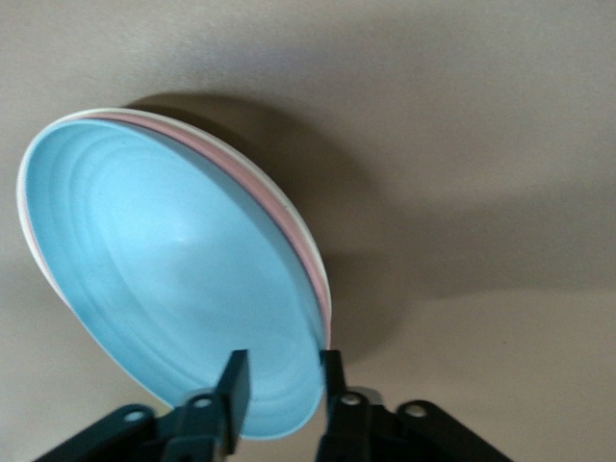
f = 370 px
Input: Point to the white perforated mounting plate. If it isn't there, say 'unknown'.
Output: unknown
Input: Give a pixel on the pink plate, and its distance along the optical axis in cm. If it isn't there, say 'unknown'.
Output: x=290, y=224, 15 cm
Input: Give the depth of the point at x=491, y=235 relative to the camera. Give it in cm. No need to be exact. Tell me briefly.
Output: Measured from the camera, the point at x=491, y=235 is 18 cm away.
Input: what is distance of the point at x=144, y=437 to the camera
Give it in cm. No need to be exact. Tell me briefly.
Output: The distance from the camera to the point at x=144, y=437 is 10 cm.
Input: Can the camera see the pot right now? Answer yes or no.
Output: no
